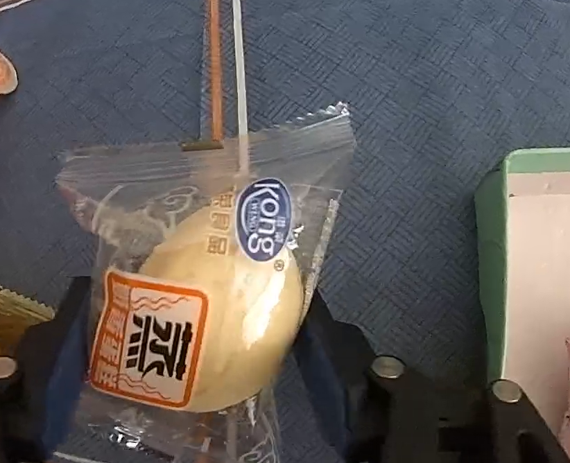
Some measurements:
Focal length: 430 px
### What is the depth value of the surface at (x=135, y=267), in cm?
9.1

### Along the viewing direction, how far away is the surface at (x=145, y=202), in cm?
10.0

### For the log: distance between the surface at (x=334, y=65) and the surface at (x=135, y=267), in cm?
10.6

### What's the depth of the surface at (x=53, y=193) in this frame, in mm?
153

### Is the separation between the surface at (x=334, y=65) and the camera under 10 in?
Yes

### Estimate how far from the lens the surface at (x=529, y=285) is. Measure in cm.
12.5

